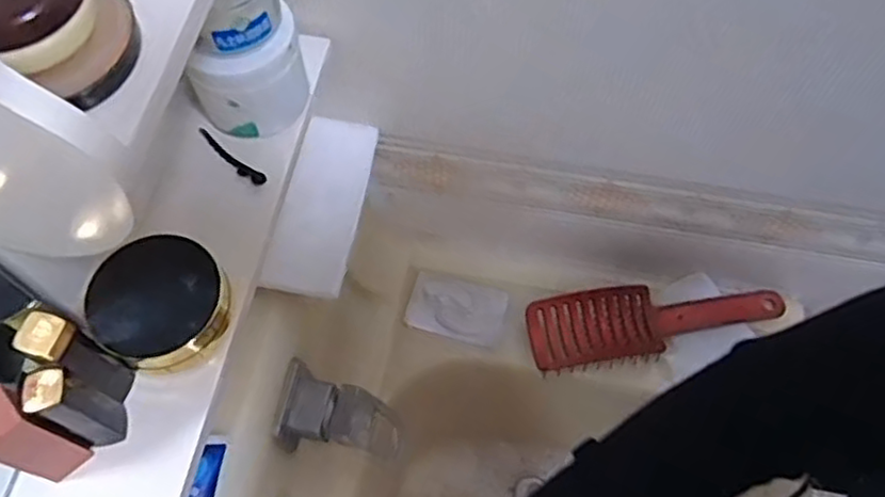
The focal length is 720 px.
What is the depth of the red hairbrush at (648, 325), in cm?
69.4
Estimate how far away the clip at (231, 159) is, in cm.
45.6
